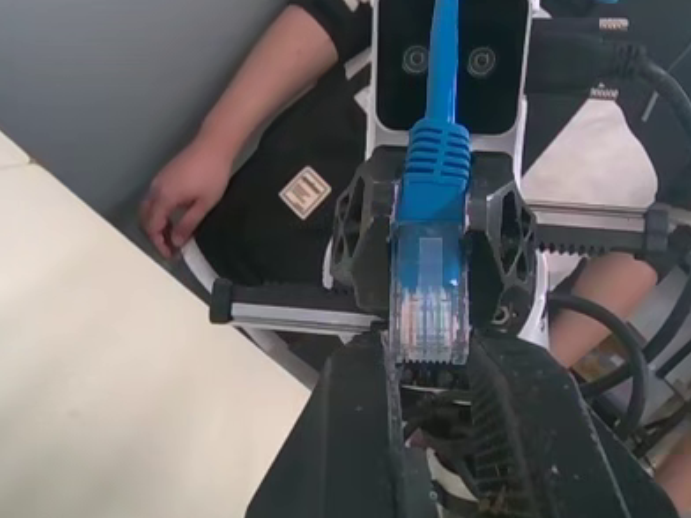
Question: Looking at this photo, is pixel x=512, y=39 or pixel x=111, y=506 farther from where the picture was taken?
Answer: Pixel x=111, y=506 is deeper.

Question: Looking at this photo, is pixel x=44, y=305 or pixel x=496, y=492 farther from where the picture was taken?
Answer: Pixel x=44, y=305 is deeper.

Question: Looking at this photo, is pixel x=193, y=303 or pixel x=464, y=312 farther from where the picture was taken?
Answer: Pixel x=193, y=303 is deeper.

